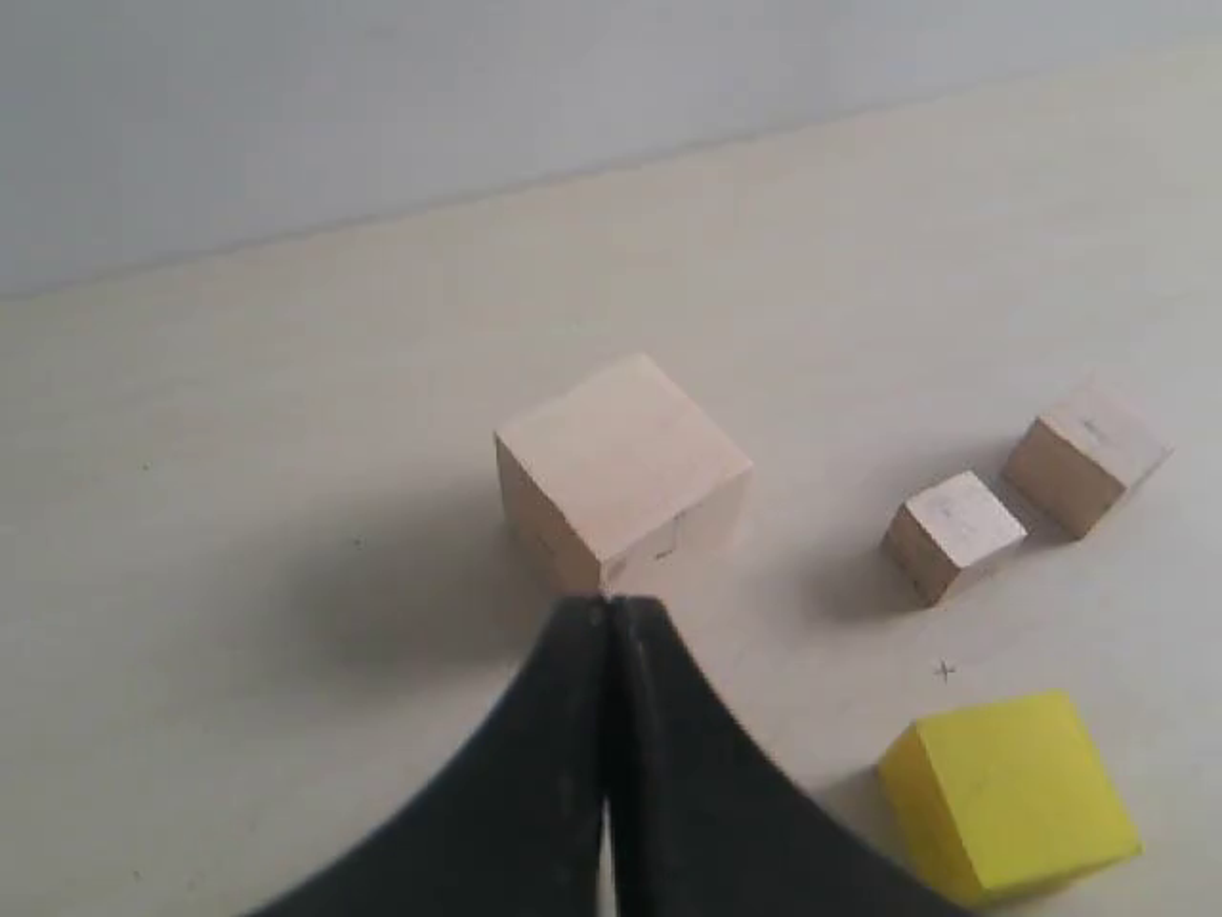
Prompt: Is the width of the smallest cube at <951, 533> above 0.07 m? (Y/N)
Response: N.

Prompt: Looking at the large cube at <621, 482>, how wide is it, in m?
Response: Around 0.105 m.

Prompt: Distance between the large cube at <621, 482> and the yellow cube at <1007, 807> please
[m]
Response: Around 0.181 m.

